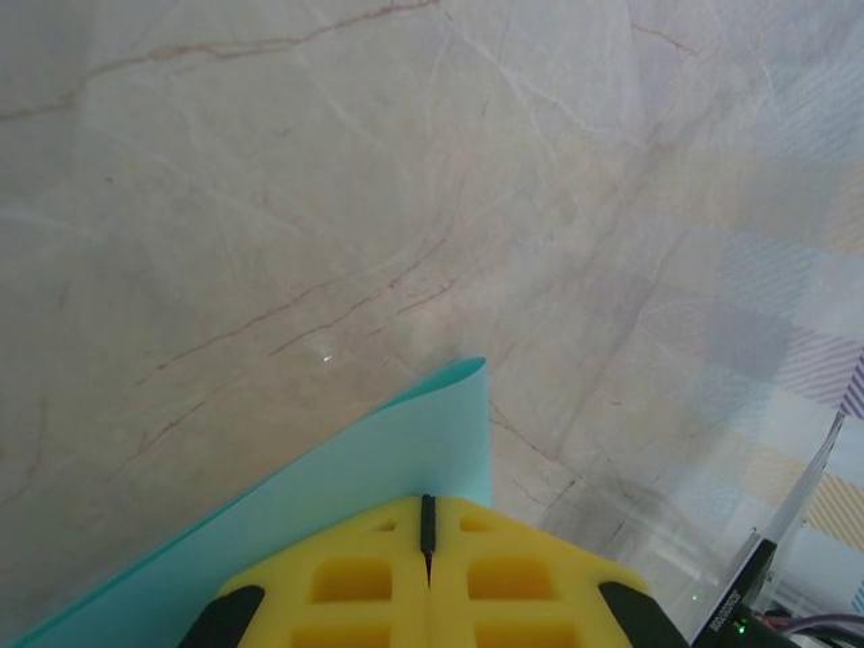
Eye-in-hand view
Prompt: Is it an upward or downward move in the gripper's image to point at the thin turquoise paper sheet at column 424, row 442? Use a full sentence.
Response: To face the thin turquoise paper sheet at column 424, row 442 head-on, the arm should shift in its camera frame up.

